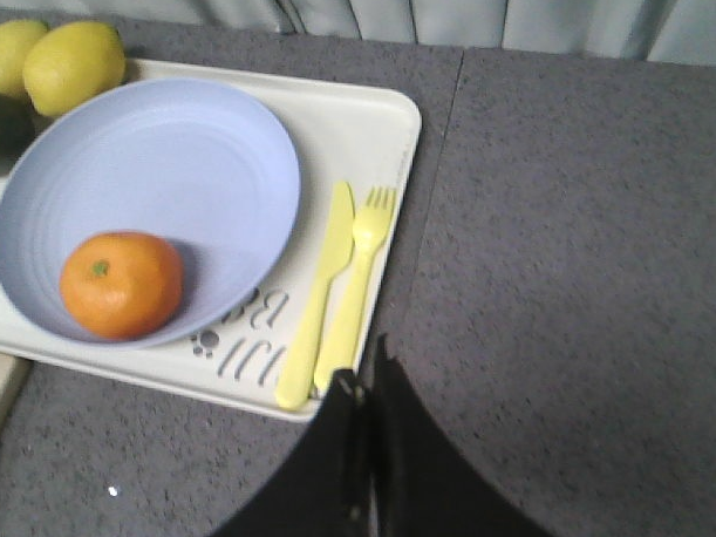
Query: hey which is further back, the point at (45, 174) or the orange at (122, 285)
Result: The point at (45, 174).
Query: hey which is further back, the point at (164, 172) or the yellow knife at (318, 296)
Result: The point at (164, 172).
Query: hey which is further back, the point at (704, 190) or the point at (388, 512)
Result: The point at (704, 190).
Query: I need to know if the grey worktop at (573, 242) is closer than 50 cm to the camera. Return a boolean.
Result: True
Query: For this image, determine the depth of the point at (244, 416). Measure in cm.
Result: 37.3 cm.
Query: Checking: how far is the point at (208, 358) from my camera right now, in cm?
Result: 38.8 cm.
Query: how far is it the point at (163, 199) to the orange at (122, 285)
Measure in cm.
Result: 11.4 cm.
